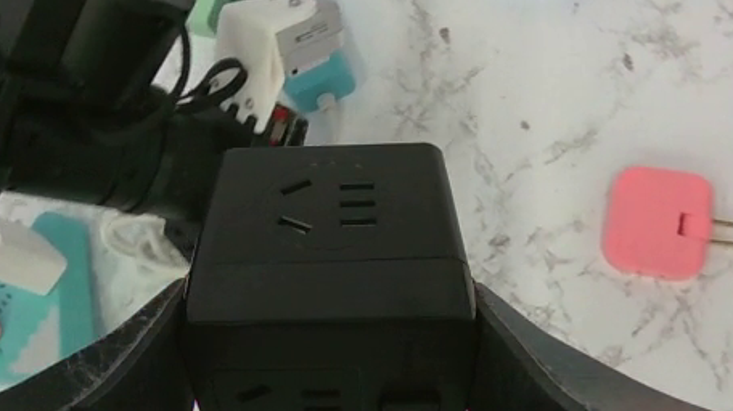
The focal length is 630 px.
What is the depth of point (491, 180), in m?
0.43
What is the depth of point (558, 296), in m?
0.40
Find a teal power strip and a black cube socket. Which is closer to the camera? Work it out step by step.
Teal power strip: at (61, 317), depth ≈ 44.3 cm
Black cube socket: at (330, 365), depth ≈ 12.4 cm
Depths: 12.4 < 44.3
Answer: black cube socket
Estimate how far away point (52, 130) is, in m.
0.26
